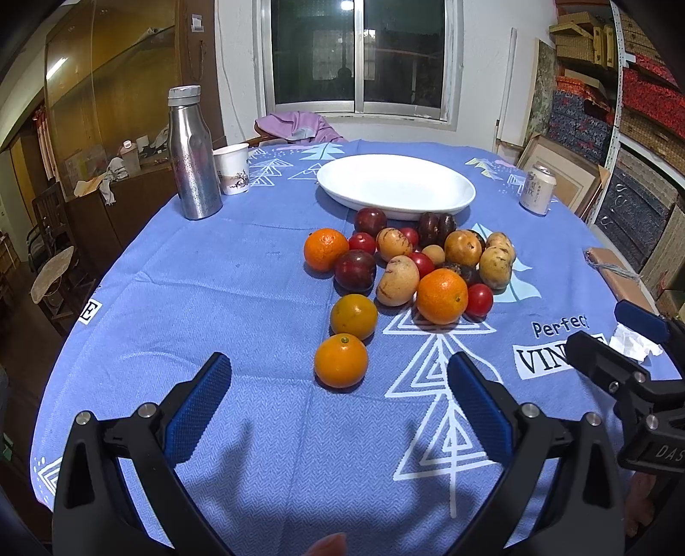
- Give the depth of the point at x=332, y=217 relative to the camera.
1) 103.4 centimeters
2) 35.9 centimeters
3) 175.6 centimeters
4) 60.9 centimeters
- 2
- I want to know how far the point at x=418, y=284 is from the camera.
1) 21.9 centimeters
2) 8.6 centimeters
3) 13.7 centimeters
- 1
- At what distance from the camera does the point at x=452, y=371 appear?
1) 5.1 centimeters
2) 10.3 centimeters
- 2
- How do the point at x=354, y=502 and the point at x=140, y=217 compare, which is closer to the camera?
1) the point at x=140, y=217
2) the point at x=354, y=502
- 2
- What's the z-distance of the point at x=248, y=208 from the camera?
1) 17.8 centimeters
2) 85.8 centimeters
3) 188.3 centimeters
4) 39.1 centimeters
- 4
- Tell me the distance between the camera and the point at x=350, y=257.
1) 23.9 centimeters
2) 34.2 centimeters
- 1
